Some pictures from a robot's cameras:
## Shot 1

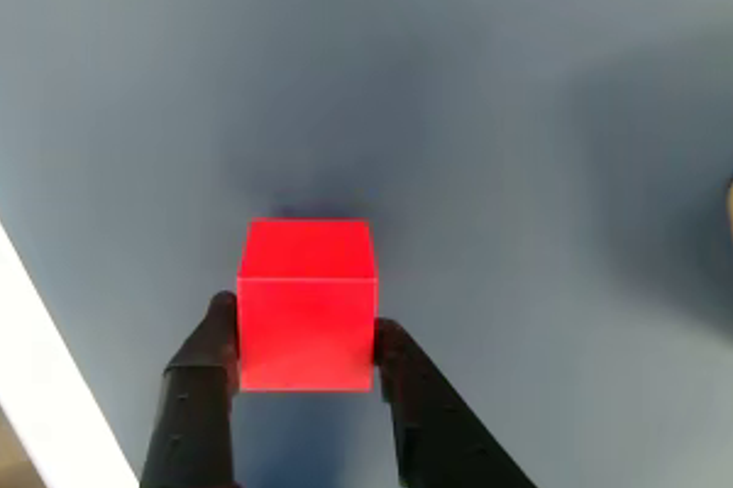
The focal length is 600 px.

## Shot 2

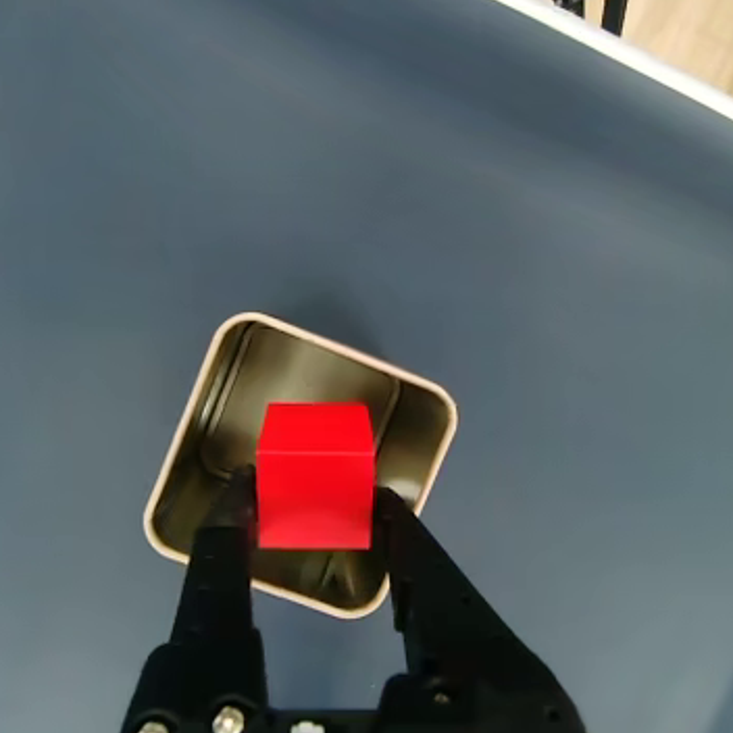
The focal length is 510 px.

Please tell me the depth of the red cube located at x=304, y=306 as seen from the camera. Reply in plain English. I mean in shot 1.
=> Somewhere near 138 mm.
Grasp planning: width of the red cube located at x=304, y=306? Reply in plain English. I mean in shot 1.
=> 32 mm or so.
